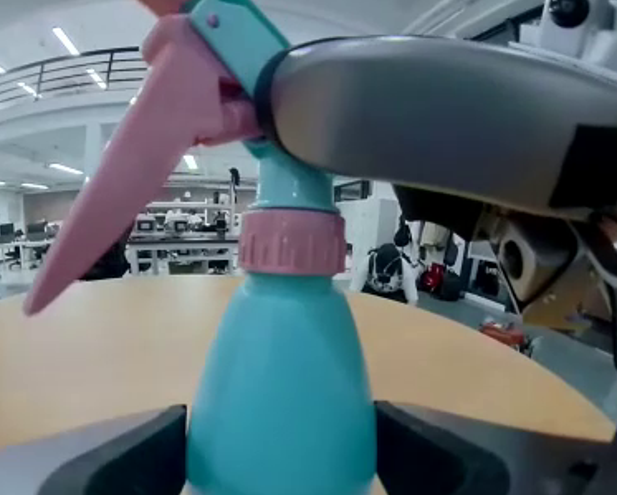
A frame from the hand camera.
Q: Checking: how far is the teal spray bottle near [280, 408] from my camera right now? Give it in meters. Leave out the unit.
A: 0.057
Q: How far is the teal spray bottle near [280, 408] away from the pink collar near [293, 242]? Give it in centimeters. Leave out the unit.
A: 4.4
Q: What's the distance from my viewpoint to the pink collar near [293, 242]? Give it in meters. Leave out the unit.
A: 0.066
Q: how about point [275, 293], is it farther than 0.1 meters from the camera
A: No.
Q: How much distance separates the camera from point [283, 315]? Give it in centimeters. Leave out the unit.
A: 6.5
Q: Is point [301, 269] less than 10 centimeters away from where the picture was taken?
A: Yes.
